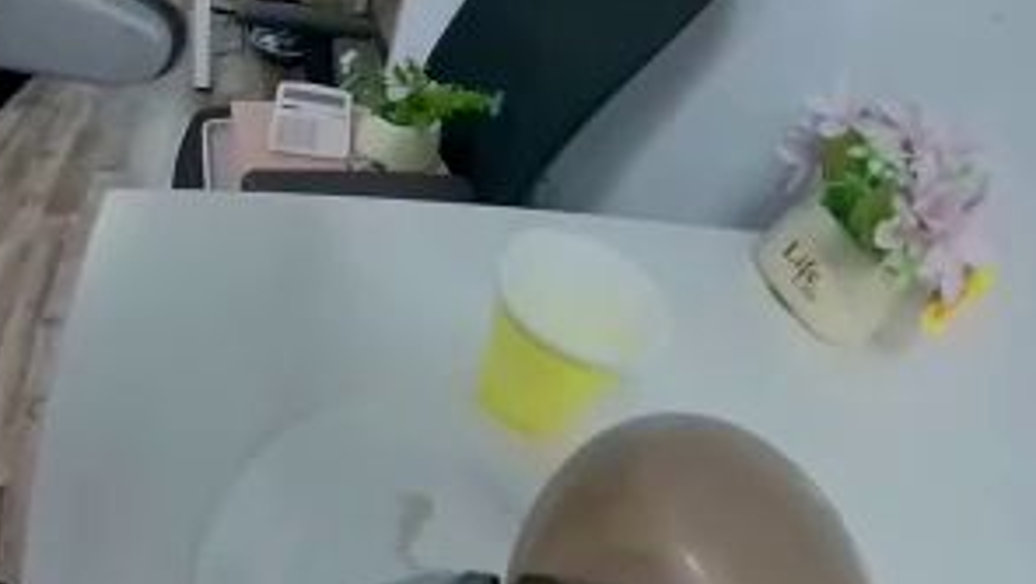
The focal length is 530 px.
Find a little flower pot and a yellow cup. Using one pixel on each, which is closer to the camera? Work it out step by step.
Little flower pot: at (813, 271), depth ≈ 38.6 cm
Yellow cup: at (572, 316), depth ≈ 20.5 cm
Comparison: 20.5 < 38.6
Closer: yellow cup
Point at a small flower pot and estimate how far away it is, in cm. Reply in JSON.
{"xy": [393, 148], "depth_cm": 74.6}
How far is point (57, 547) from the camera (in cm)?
14.4
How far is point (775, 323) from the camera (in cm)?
39.1
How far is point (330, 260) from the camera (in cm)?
28.2
